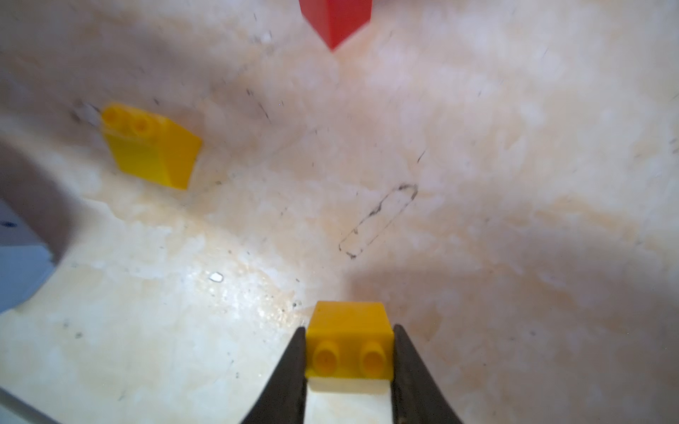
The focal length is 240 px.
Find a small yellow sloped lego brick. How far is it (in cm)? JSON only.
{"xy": [154, 147], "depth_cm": 12.0}
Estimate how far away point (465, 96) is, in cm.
15.0
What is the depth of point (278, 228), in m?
0.144
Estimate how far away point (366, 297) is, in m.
0.139
